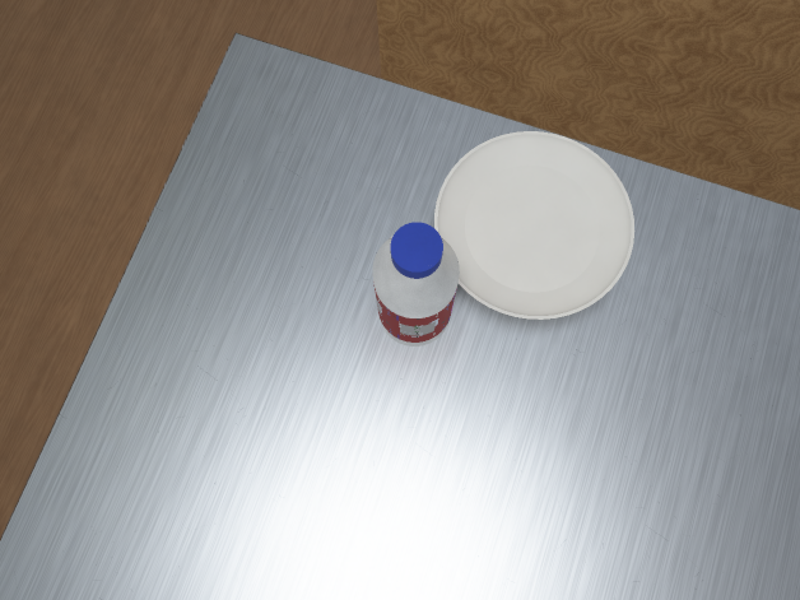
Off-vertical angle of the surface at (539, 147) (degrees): 64
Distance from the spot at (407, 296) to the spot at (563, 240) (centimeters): 18.3
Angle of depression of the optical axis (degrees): 75
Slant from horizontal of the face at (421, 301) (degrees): 64
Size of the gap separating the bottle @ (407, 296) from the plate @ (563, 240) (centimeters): 0.9
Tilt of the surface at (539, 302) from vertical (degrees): 68
